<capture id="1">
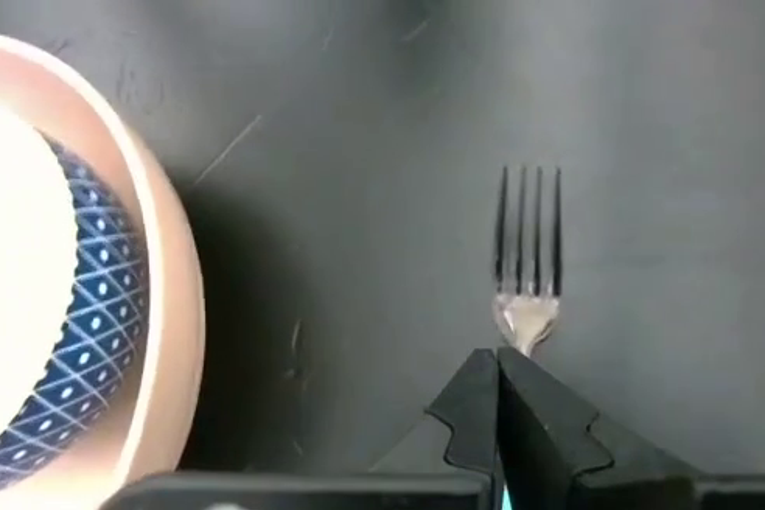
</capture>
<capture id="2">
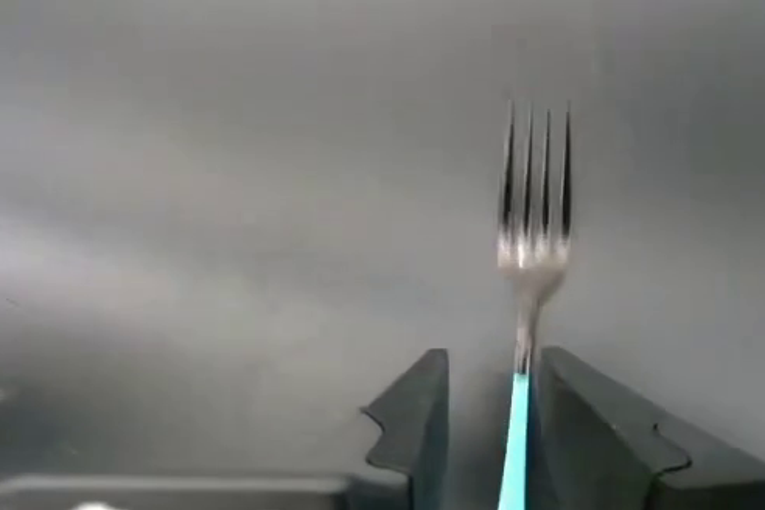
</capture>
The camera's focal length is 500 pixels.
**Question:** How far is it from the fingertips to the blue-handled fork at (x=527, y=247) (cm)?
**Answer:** That's about 6.0 cm.

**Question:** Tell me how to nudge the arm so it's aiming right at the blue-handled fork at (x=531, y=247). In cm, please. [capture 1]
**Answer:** Shift it 1.9 cm to the right and 0.7 cm up.

